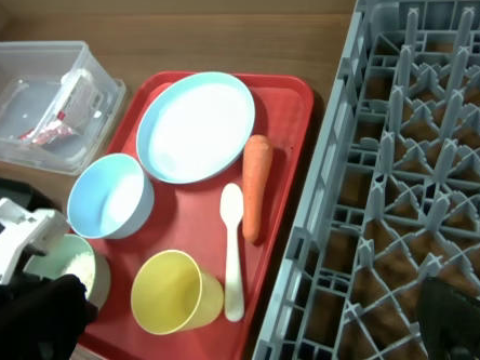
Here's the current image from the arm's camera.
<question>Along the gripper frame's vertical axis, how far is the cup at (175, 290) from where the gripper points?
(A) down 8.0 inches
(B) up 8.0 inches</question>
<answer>A</answer>
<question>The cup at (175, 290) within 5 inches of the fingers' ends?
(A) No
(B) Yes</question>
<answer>A</answer>
